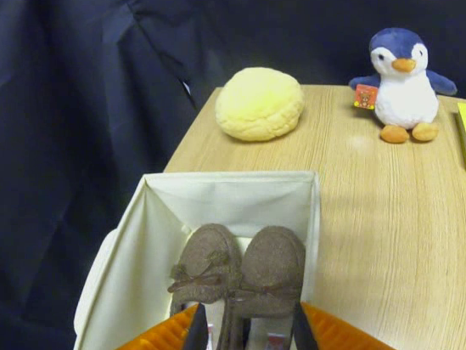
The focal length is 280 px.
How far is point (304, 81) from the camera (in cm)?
70.7
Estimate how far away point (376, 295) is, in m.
0.320
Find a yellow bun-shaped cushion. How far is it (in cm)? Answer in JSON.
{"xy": [261, 104], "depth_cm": 44.6}
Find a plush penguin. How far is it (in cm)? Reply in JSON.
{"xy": [402, 93], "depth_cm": 39.2}
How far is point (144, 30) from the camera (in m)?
0.644
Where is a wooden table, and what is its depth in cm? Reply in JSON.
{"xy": [421, 252], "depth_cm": 33.6}
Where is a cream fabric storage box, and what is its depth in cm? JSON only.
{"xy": [140, 235], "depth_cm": 29.1}
